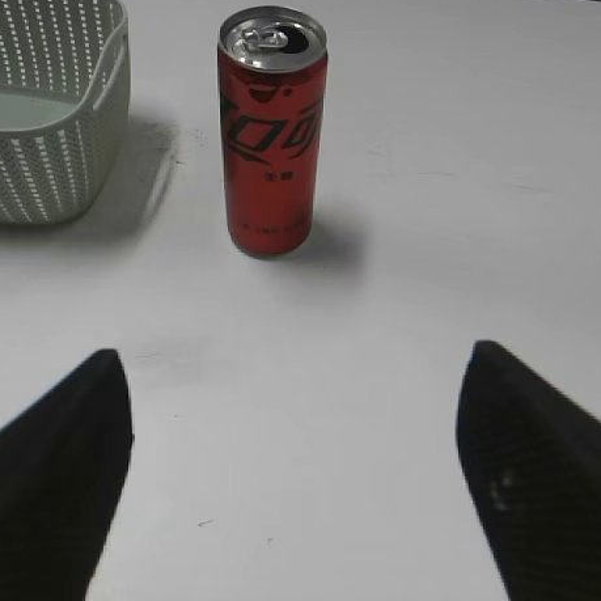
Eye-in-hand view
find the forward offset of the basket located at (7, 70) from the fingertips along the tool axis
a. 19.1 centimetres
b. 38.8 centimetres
b
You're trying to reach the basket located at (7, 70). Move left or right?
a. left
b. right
a
